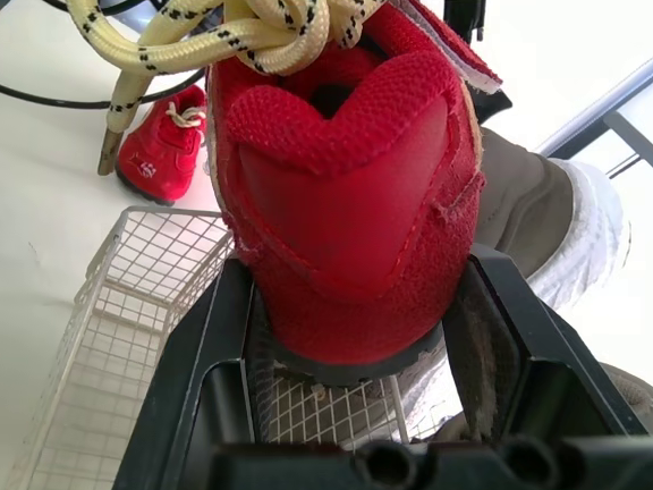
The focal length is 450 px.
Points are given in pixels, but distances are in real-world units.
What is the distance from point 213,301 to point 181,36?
4.2 cm

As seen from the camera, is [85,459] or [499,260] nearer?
[499,260]

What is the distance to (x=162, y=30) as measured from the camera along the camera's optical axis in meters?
0.063

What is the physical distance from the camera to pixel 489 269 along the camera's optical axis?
0.261ft

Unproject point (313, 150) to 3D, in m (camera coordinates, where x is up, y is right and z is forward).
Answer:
(0.013, -0.002, 0.061)

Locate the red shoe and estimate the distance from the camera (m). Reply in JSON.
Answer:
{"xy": [341, 196], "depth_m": 0.063}

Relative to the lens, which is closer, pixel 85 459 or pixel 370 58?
pixel 370 58

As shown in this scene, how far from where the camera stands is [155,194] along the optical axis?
417 millimetres

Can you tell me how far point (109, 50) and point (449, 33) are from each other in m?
0.063

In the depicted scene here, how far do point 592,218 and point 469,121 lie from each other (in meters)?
0.192

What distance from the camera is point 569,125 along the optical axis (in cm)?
110.5

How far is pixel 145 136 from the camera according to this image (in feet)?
1.403

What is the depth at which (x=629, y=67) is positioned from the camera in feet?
3.404

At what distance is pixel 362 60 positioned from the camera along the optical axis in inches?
3.01

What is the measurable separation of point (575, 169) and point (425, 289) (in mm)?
215

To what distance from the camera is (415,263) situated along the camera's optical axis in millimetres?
74

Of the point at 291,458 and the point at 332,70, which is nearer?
the point at 291,458

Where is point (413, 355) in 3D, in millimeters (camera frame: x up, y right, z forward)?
(-22, 17, 89)
